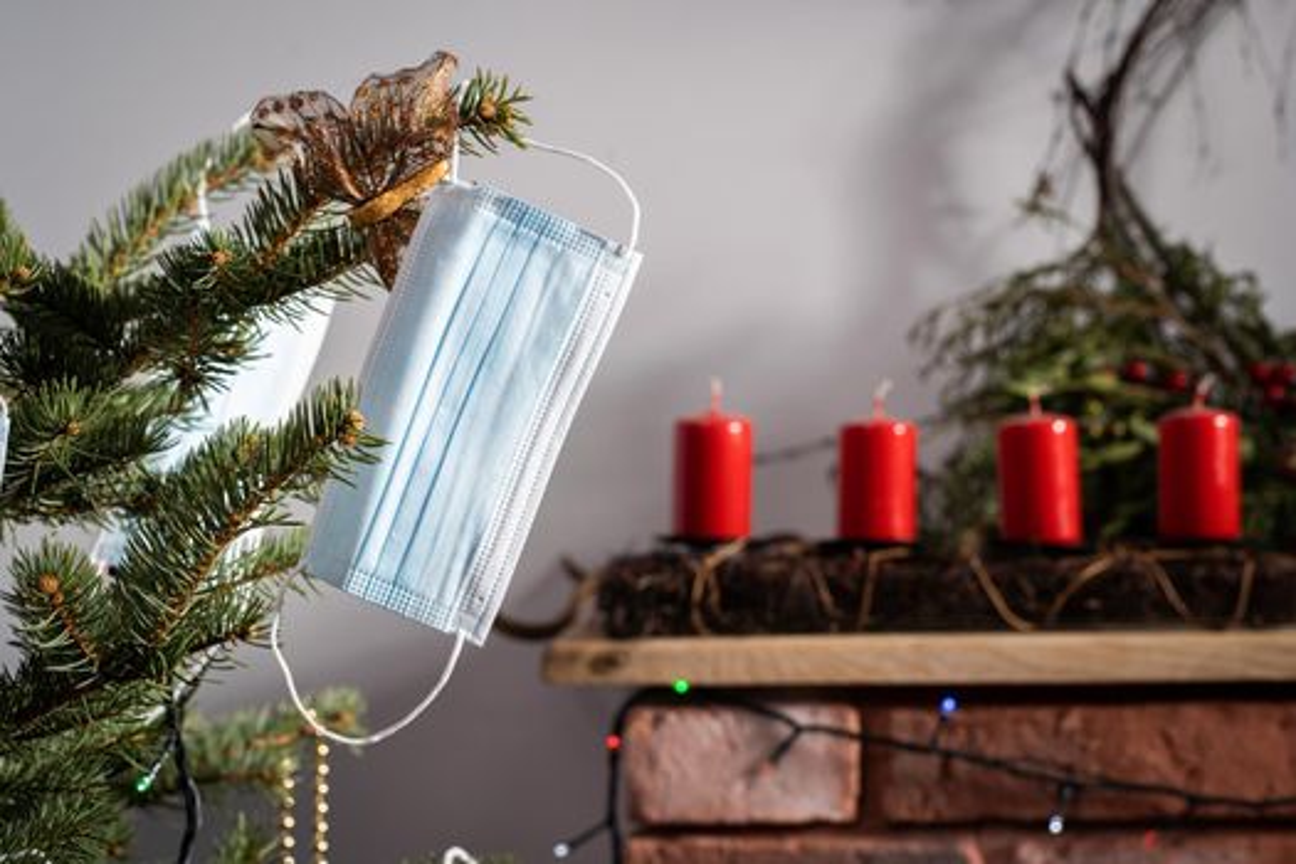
Query: How far are the face mask ear loop at x=356, y=739 and point x=828, y=159 from each other?
[1] 1.47 m
[2] 2.78 m
[3] 0.77 m
[4] 0.41 m
Result: 3
Query: Under 3 m from the camera, the red brick at x=739, y=766?
[1] Yes
[2] No
Result: 1
Query: The blue surgical face mask at x=470, y=403: more than 0.5 m from the lens or not?
[1] Yes
[2] No
Result: 1
Query: closer one? the face mask ear loop at x=356, y=739 / the red pillar candle at x=712, y=475
[1] the face mask ear loop
[2] the red pillar candle
Result: 1
